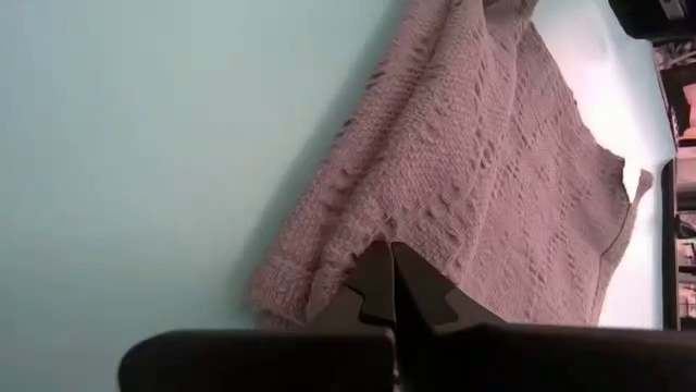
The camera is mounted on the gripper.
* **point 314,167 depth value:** 13.3 cm
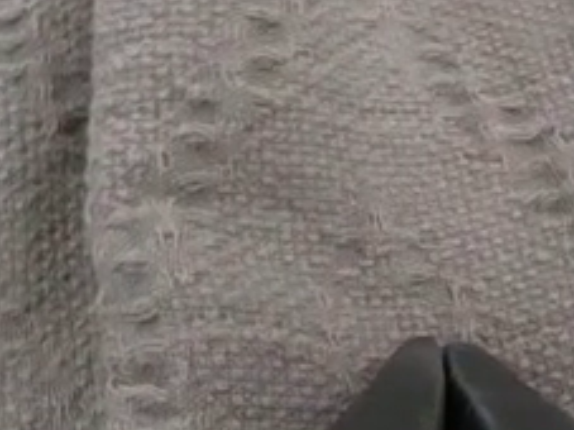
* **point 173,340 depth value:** 11.6 cm
